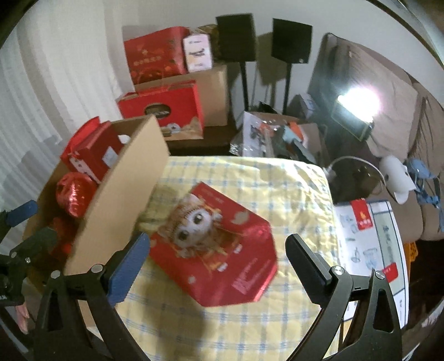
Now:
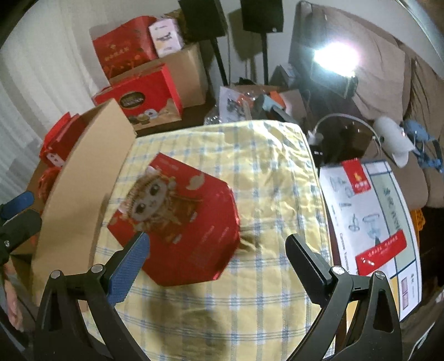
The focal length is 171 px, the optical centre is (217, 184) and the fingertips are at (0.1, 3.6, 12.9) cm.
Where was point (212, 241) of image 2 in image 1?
[254, 270]
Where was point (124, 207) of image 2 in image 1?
[164, 230]
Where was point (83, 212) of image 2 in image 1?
[117, 230]
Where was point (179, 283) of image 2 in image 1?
[222, 304]
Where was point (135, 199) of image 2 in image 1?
[176, 225]
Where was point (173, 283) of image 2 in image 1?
[217, 304]
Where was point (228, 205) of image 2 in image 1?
[269, 241]
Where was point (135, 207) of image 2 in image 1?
[178, 233]
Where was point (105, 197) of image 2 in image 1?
[138, 216]
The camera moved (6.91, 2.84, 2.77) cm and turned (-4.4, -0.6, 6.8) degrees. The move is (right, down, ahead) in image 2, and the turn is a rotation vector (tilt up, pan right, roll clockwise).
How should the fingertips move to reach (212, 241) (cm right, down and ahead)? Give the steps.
Match in image 1: (254, 270)
Lens distortion: too large to triangulate
Depth ≈ 18.0 cm
Right of the camera ≈ -0.6 cm
Down from the camera ≈ 6.2 cm
Offset = (right, down, depth) - fingertips = (-0.6, 6.2, 18.0) - (0.1, 3.6, 12.9) = (-0.7, 2.6, 5.1) cm
If I closed now, would that point be between the fingertips? no
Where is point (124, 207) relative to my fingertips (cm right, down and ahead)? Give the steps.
Match in image 1: (164, 230)
Lens distortion: too large to triangulate
Depth ≈ 23.6 cm
Right of the camera ≈ -14.5 cm
Down from the camera ≈ 3.5 cm
Offset = (right, down, depth) - fingertips = (-14.5, 3.5, 23.6) - (0.1, 3.6, 12.9) = (-14.6, -0.1, 10.7) cm
If I closed now, would that point be between the fingertips? no
